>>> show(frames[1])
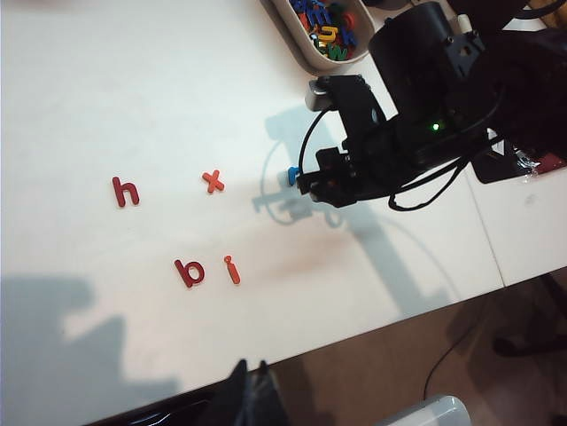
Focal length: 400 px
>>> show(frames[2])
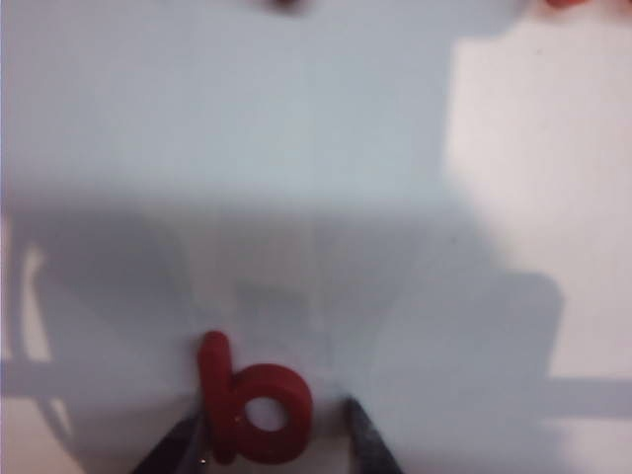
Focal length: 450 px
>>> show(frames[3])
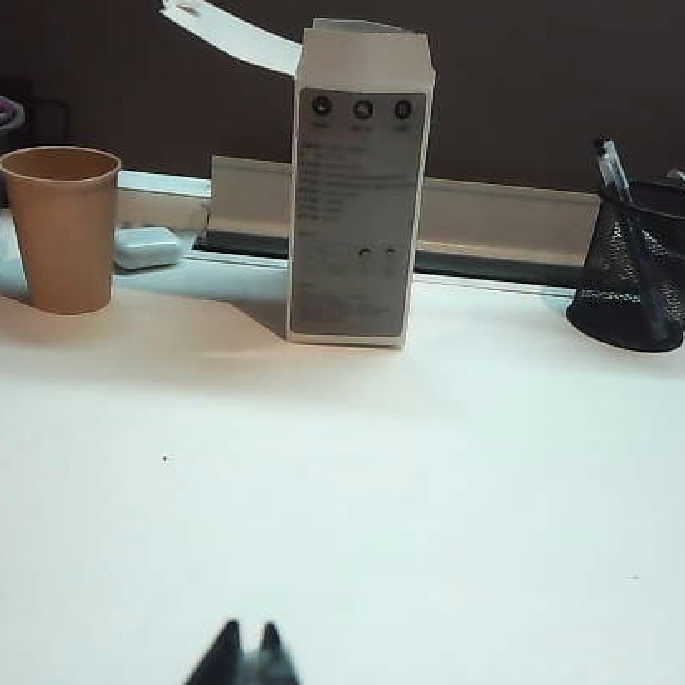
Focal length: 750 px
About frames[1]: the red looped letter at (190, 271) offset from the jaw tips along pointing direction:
0.28 m
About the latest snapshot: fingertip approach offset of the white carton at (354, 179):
0.37 m
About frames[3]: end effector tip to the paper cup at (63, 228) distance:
0.42 m
